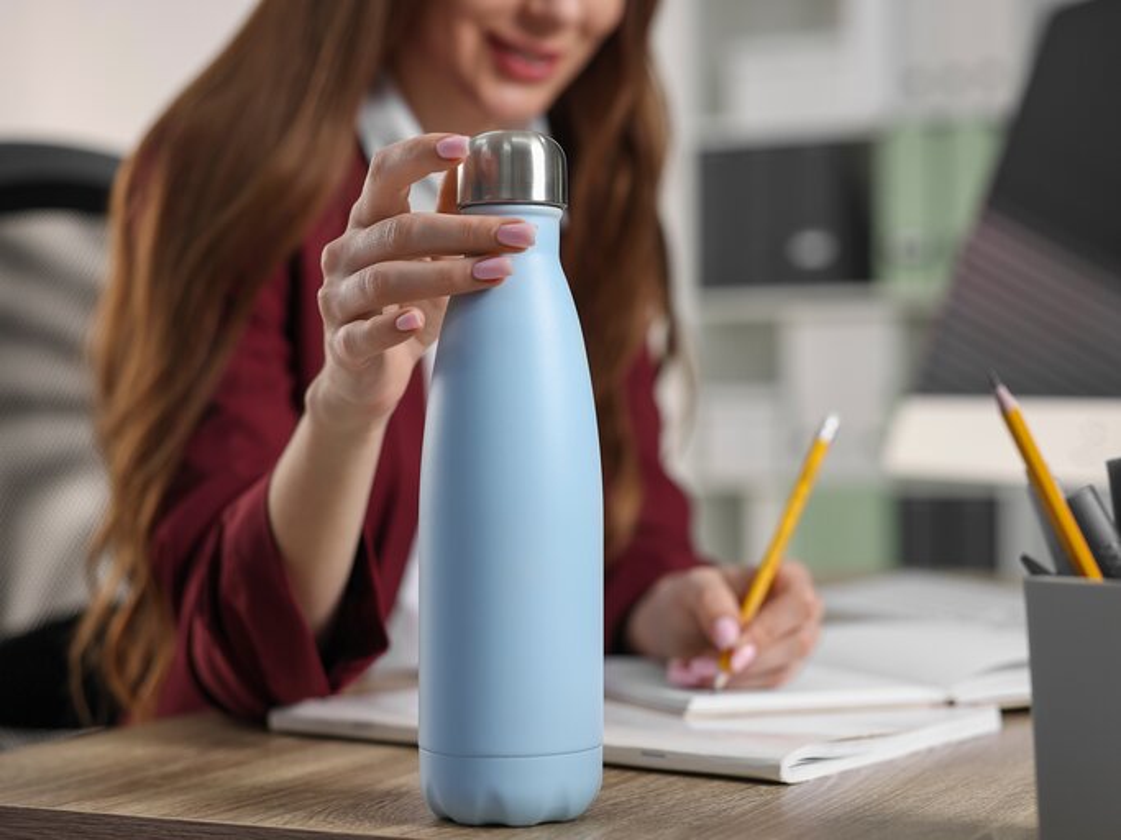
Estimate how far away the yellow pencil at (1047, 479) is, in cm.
82.3
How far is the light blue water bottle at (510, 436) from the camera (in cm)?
82.2
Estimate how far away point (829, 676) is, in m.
1.14
